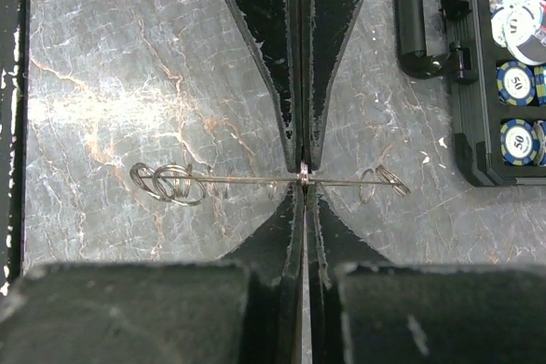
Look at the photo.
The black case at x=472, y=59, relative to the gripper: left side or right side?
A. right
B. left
A.

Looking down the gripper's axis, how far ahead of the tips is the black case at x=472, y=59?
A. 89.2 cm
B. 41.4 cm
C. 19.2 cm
C.

